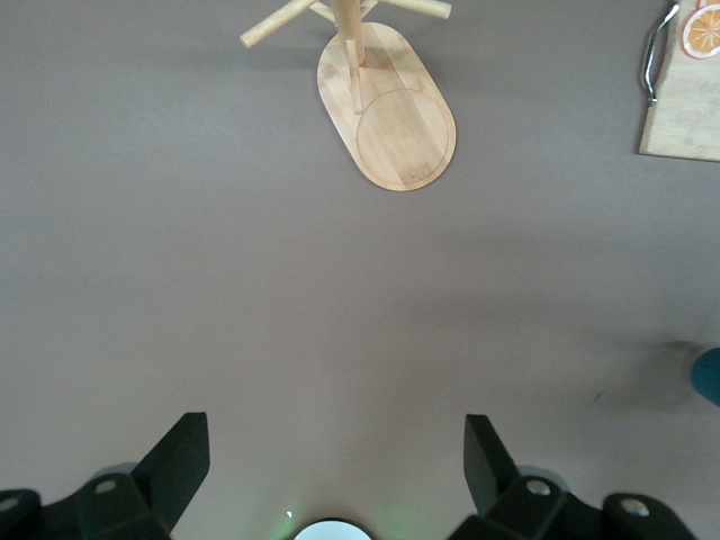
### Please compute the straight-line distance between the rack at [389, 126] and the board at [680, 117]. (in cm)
36.6 centimeters

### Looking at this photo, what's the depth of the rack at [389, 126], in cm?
56.1 centimeters

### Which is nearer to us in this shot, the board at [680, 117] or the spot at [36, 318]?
The board at [680, 117]

